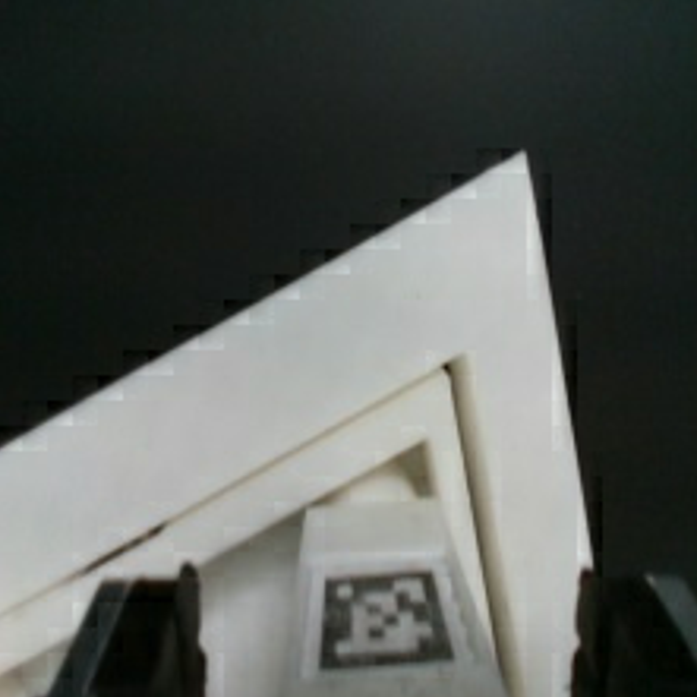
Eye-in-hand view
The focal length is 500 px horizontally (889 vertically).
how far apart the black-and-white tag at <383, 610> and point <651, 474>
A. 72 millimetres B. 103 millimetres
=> B
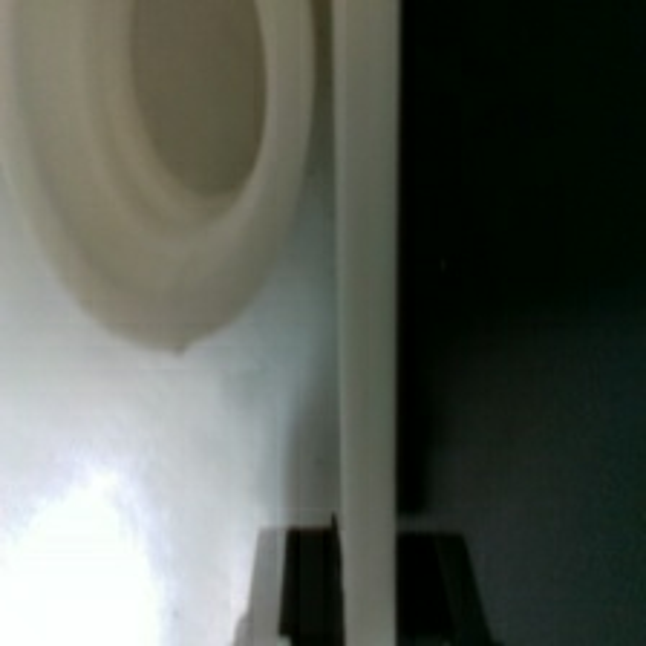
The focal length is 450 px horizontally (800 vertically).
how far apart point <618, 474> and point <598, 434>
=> 8 millimetres.
